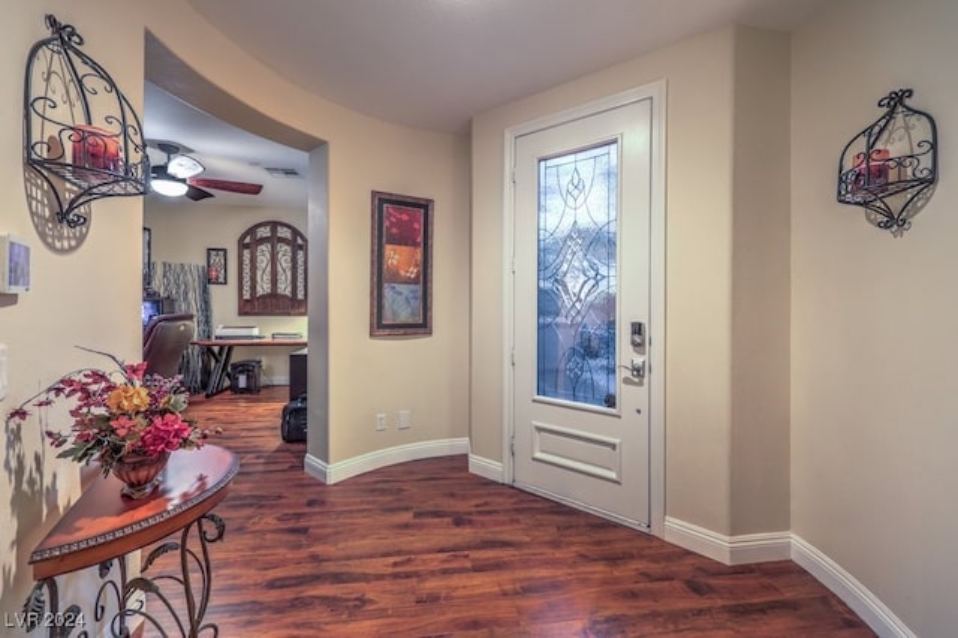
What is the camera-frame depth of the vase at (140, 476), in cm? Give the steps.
Edges: (111, 469), (164, 469)
Actual size across the view ~ 13.1 cm
Size in the image = 164 - 111 = 53 px
Focal length ~ 450 px
Distance from the camera = focal length * actual size / size in the image = 450 * 13.1 / 53 = 111.2 cm
